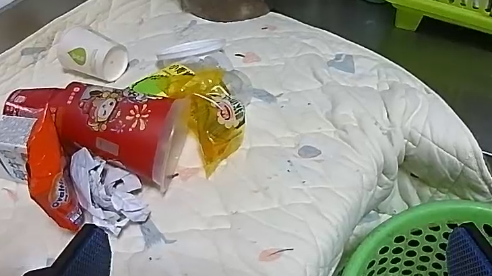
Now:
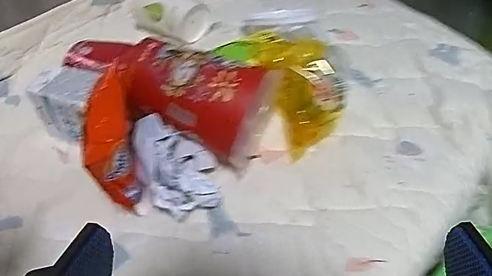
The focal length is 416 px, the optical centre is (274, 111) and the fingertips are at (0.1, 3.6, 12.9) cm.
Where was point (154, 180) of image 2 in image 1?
[91, 204]
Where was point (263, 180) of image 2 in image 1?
[183, 194]
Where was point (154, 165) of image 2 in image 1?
[90, 191]
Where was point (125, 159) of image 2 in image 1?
[64, 189]
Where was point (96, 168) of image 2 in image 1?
[41, 199]
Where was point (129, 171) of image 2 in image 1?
[69, 199]
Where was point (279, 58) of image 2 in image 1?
[185, 87]
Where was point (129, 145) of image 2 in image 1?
[67, 177]
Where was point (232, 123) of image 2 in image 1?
[149, 148]
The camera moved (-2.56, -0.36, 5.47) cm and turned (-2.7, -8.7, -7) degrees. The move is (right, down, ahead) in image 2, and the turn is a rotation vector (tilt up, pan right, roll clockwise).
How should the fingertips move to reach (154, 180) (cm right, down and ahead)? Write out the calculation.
Match in image 1: (91, 204)
Lens distortion: too large to triangulate
Depth ≈ 28.8 cm
Right of the camera ≈ -8.7 cm
Down from the camera ≈ 5.0 cm
Offset = (right, down, depth) - fingertips = (-8.7, 5.0, 28.8) - (0.1, 3.6, 12.9) = (-8.8, 1.4, 15.9) cm
If I closed now, would that point be between the fingertips? no
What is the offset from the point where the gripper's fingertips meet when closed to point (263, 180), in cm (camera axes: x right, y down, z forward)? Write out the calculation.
Match in image 1: (183, 194)
Lens distortion: too large to triangulate
Depth ≈ 33.4 cm
Right of the camera = (x - centre x) × depth / focal length = (263 - 274) × 33.4 / 416 = -0.9 cm
Down from the camera = (y - centre y) × depth / focal length = (180 - 111) × 33.4 / 416 = 5.5 cm
Offset = (right, down, depth) - fingertips = (-0.9, 5.5, 33.4) - (0.1, 3.6, 12.9) = (-1.0, 1.9, 20.5) cm
If I closed now, would that point be between the fingertips? no
